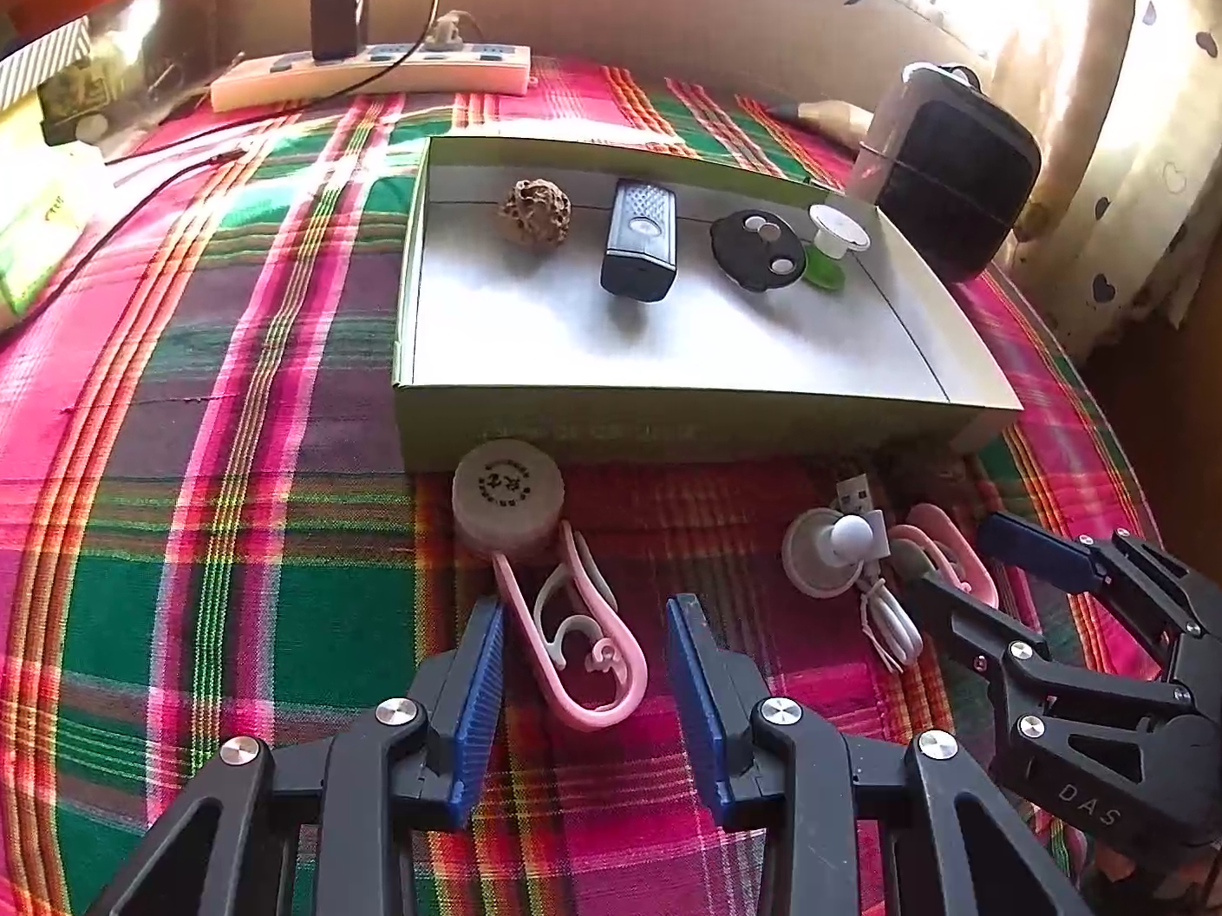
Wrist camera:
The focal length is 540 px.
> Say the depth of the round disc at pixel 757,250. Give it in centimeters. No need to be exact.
From the lens, the round disc at pixel 757,250 is about 21 centimeters away.
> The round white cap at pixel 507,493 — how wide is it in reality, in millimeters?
In reality, the round white cap at pixel 507,493 is 26 millimeters wide.
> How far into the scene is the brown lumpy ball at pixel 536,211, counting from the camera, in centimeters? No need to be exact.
Looking through the camera, the brown lumpy ball at pixel 536,211 is about 18 centimeters away.
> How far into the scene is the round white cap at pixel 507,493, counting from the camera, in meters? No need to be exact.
From the lens, the round white cap at pixel 507,493 is about 0.13 meters away.
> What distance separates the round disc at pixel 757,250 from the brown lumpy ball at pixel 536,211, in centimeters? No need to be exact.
From the round disc at pixel 757,250 to the brown lumpy ball at pixel 536,211 it is 10 centimeters.
